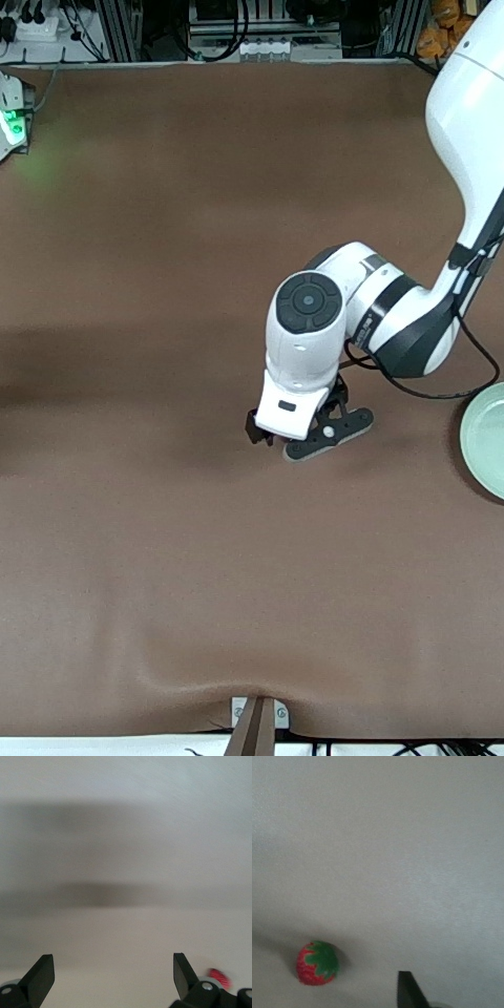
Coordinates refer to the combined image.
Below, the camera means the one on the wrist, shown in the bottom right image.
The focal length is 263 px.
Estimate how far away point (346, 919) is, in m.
0.203
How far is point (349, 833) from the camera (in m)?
0.199
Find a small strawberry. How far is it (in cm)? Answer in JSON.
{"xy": [317, 962], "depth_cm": 17.7}
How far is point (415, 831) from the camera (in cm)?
20.1
